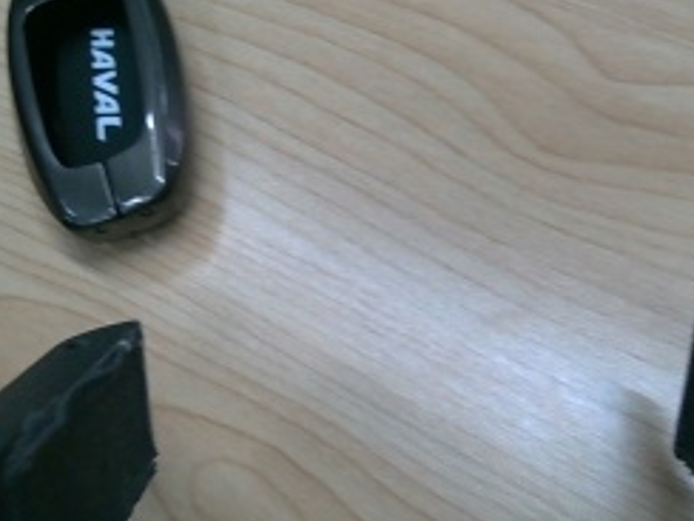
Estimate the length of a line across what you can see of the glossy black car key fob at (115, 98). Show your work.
Actual span ≈ 3.8 cm
Opposite edges: (18, 112), (182, 89)
Span in pixels = √((182 - 18)² + (112 - 89)²) = 166 px
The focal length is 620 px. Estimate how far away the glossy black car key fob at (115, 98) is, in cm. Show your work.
Depth = focal length × actual span / span in pixels = 620 × 3.8 / 166 = 14.2 cm
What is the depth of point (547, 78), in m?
0.14
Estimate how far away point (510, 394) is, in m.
0.12
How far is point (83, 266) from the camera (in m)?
0.14
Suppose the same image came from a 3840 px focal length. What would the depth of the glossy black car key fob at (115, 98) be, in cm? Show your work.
Depth = focal length × actual span / span in pixels = 3840 × 3.8 / 166 = 87.9 cm
